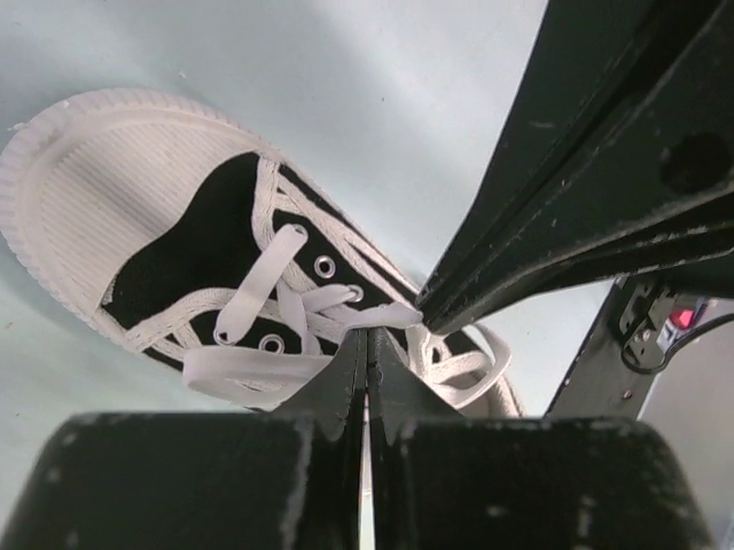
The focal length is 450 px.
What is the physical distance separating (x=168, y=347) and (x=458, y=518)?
136 millimetres

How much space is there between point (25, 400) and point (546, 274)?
0.183 meters

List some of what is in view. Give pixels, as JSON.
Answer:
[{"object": "white lace", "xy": [383, 317]}]

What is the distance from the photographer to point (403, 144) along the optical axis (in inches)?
9.61

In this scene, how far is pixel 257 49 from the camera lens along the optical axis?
0.641ft

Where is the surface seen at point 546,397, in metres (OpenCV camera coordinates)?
(0.134, 0.091, 0.340)

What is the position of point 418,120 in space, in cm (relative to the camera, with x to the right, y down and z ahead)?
(2.6, -8.7, 24.8)

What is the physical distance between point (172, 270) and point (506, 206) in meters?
0.109

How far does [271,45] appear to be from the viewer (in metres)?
0.199

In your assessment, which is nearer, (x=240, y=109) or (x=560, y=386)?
(x=240, y=109)

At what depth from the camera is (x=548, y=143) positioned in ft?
0.255

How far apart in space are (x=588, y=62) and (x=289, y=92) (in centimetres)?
16.4

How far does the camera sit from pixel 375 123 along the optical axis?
0.233 metres

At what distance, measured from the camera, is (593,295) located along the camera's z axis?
1.193 ft

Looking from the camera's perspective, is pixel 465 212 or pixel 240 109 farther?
pixel 465 212

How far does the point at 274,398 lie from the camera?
0.457 ft

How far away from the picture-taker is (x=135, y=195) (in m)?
0.142

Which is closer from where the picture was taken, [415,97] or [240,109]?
[240,109]
